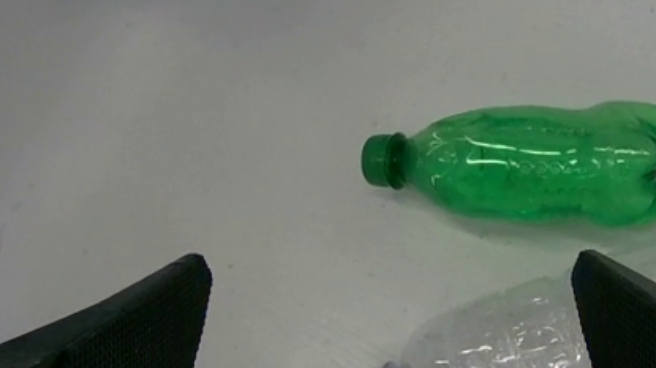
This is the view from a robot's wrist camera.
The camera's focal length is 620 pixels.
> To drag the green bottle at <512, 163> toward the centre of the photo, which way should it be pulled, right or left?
left
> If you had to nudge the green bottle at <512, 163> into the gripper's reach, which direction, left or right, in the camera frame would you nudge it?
left
